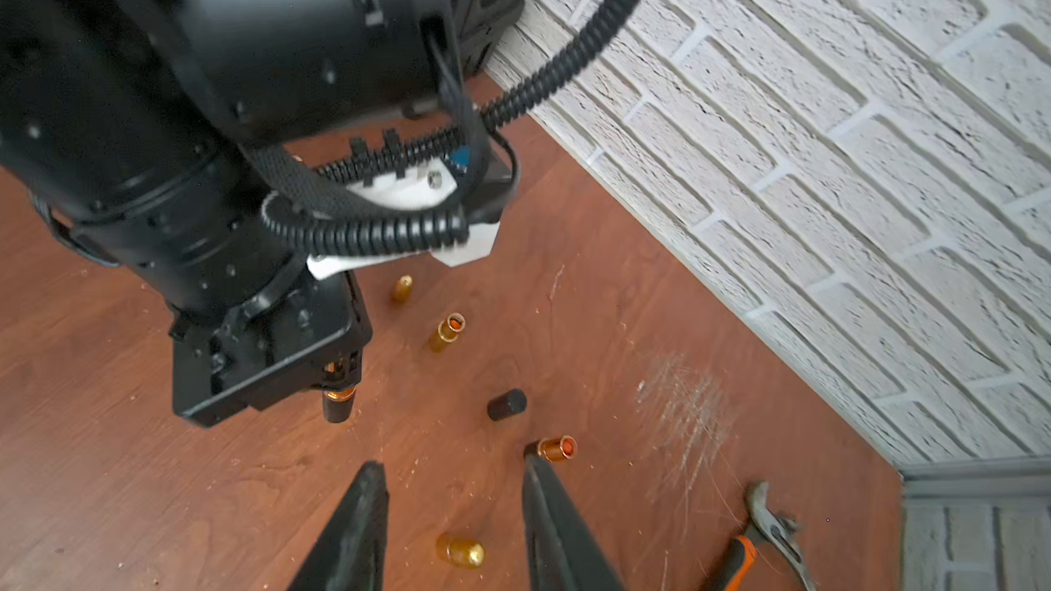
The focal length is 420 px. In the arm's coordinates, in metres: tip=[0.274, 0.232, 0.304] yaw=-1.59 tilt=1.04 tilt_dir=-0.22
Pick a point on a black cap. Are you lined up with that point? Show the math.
Black cap: at (507, 404)
Where the gripper would land if it went straight down: (341, 508)
Error right in the picture ≈ 0.131 m
Error up in the picture ≈ 0.078 m
Picture right, in the arm's axes = (cos(yaw), sin(yaw)) = (cos(-1.59), sin(-1.59)) = (-0.019, -1.000)
Picture up, in the arm's axes = (-sin(yaw), cos(yaw)) = (1.000, -0.019)
Move = error right × picture right + error up × picture up = 0.131 × (-0.019, -1.000) + 0.078 × (1.000, -0.019) = (0.076, -0.132) m
New position = tip + move = (0.274, 0.232) + (0.076, -0.132) = (0.350, 0.100) m
Length of the move = √(0.076² + (-0.132)²) = 0.152 m
Lined up (within 0.02 m)? 0.152 ≥ 0.02, so no
